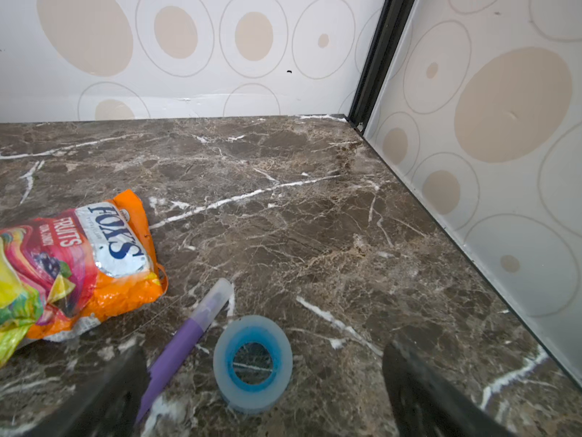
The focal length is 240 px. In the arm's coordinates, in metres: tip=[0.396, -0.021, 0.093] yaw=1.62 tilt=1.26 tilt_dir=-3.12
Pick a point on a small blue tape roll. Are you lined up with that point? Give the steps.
Small blue tape roll: at (253, 395)
Spot straight below the gripper: (258, 397)
Error right in the image ≈ -0.003 m
Error up in the image ≈ 0.001 m
Image right, in the arm's axes = (cos(yaw), sin(yaw)) = (cos(1.62), sin(1.62)) = (-0.049, 0.999)
Image up, in the arm's axes = (-sin(yaw), cos(yaw)) = (-0.999, -0.049)
Move = error right * image right + error up * image up = -0.003 * (-0.049, 0.999) + 0.001 * (-0.999, -0.049) = (-0.001, -0.003) m
New position = tip + move = (0.396, -0.021) + (-0.001, -0.003) = (0.395, -0.024) m
Distance to move = sqrt((-0.001)^2 + (-0.003)^2) = 0.003 m
Lined up (within 0.02 m)? 0.003 < 0.02, so yes
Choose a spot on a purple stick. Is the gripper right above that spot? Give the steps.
Purple stick: at (181, 340)
Spot straight below the gripper: (258, 397)
Error right in the image ≈ -0.052 m
Error up in the image ≈ 0.030 m
Image right, in the arm's axes = (cos(yaw), sin(yaw)) = (cos(1.62), sin(1.62)) = (-0.049, 0.999)
Image up, in the arm's axes = (-sin(yaw), cos(yaw)) = (-0.999, -0.049)
Move = error right * image right + error up * image up = -0.052 * (-0.049, 0.999) + 0.030 * (-0.999, -0.049) = (-0.027, -0.053) m
New position = tip + move = (0.396, -0.021) + (-0.027, -0.053) = (0.369, -0.074) m
Distance to move = sqrt((-0.027)^2 + (-0.053)^2) = 0.059 m
Lined up (within 0.02 m)? 0.059 >= 0.02, so no
